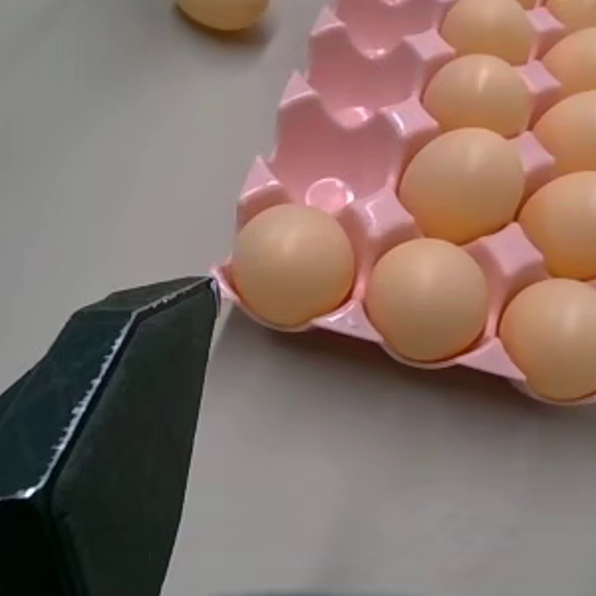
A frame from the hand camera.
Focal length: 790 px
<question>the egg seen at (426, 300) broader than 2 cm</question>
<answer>yes</answer>
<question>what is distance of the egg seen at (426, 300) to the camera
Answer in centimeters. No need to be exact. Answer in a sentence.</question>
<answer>The distance between the lens and the egg seen at (426, 300) is 23 cm.</answer>
